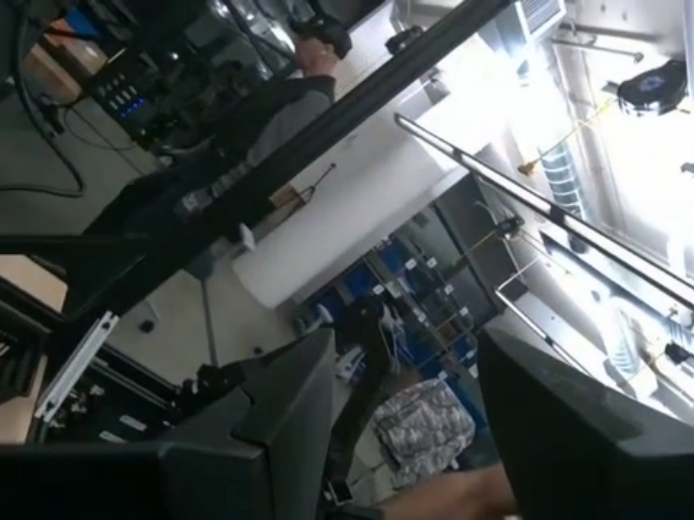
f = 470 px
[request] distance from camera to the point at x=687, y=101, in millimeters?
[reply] Roughly 2549 millimeters
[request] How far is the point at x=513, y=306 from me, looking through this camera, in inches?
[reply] Roughly 201.8 inches
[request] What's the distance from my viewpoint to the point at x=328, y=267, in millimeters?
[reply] Roughly 4931 millimeters
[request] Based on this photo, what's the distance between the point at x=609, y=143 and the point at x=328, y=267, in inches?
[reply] Roughly 110.5 inches
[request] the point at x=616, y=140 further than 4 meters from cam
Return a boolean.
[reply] False
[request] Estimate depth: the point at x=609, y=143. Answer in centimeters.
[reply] Roughly 332.4 centimeters
